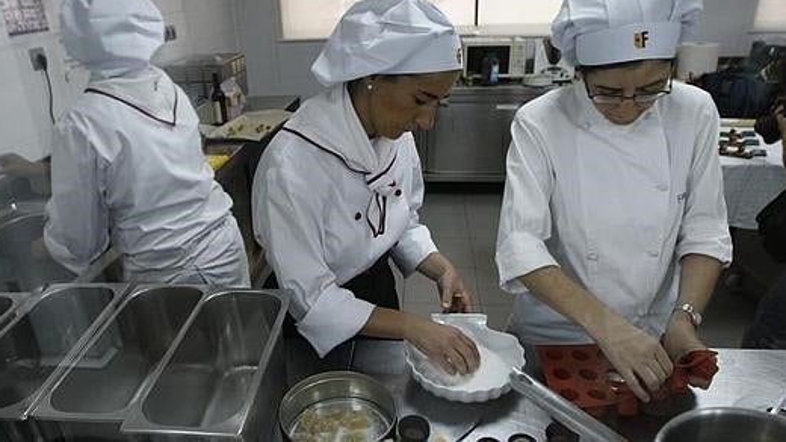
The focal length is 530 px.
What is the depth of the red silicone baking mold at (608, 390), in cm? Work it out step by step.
Edge pixels: (538, 370), (718, 370)
True size ≈ 29.3 cm
Apparent size = 718 − 538 = 180 px
Depth = focal length × true size ÷ apparent size = 530 × 29.3 ÷ 180 = 86.3 cm
